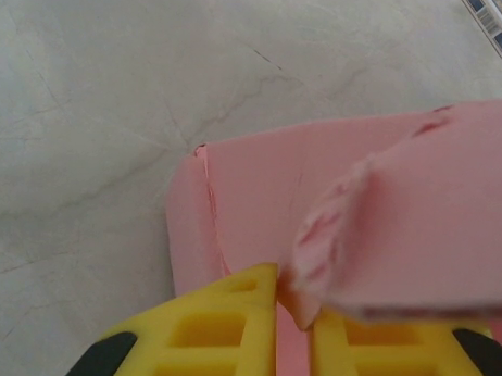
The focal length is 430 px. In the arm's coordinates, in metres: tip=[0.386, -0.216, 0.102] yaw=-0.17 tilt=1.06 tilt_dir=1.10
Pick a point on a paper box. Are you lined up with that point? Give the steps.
Paper box: at (468, 200)
Going straight down, the gripper lands at: (291, 287)
Gap right in the image ≈ 0.006 m
Gap up in the image ≈ 0.005 m
Image right, in the arm's axes = (cos(yaw), sin(yaw)) = (cos(-0.17), sin(-0.17)) = (0.986, -0.169)
Image up, in the arm's axes = (-sin(yaw), cos(yaw)) = (0.169, 0.986)
Move = gap right × image right + gap up × image up = 0.006 × (0.986, -0.169) + 0.005 × (0.169, 0.986) = (0.007, 0.004) m
New position = tip + move = (0.386, -0.216) + (0.007, 0.004) = (0.393, -0.212) m
Distance to move = √(0.007² + 0.004²) = 0.008 m
Lined up (within 0.02 m)? 0.008 < 0.02, so yes
